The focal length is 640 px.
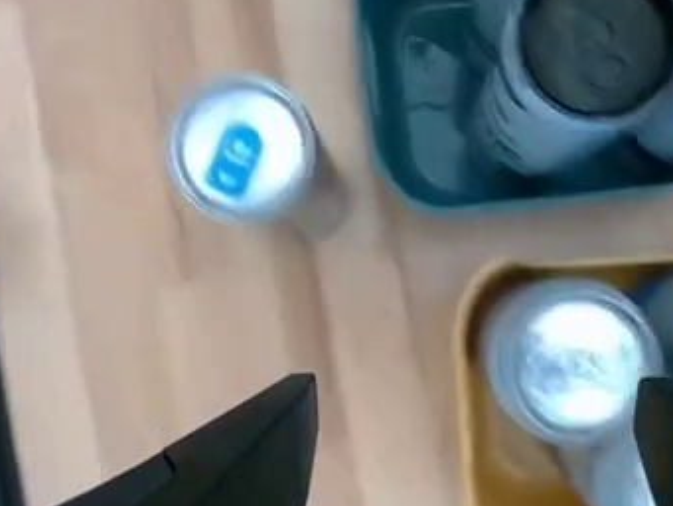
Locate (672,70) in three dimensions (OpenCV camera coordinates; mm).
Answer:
(107, -59, 194)

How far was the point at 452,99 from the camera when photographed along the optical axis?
0.356 meters

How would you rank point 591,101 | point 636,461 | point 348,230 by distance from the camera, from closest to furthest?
point 591,101, point 636,461, point 348,230

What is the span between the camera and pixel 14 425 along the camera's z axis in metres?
0.378

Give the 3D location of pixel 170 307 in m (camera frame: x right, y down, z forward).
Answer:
(-0.091, 0.031, 0.371)

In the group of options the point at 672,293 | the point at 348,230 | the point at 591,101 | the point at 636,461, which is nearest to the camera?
the point at 591,101

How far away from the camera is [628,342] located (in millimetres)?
224

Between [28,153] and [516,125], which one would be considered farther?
[28,153]

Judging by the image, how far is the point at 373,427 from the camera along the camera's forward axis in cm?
35.4

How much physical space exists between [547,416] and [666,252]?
0.169 m

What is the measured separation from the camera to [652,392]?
94 mm

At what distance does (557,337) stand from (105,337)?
25.7 centimetres

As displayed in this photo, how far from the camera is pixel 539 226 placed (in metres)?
0.350

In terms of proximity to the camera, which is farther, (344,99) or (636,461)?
(344,99)

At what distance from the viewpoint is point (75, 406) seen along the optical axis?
37.5cm

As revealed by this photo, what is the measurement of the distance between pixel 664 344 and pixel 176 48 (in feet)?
0.984

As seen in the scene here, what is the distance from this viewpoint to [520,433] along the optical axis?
34.1 centimetres

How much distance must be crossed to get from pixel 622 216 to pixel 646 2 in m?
0.172

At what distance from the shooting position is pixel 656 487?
0.298 ft

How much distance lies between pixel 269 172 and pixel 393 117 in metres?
0.139

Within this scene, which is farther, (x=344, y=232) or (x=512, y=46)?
(x=344, y=232)

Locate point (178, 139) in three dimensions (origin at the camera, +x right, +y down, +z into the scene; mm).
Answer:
(-54, -40, 236)

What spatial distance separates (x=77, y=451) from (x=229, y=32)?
0.820 ft
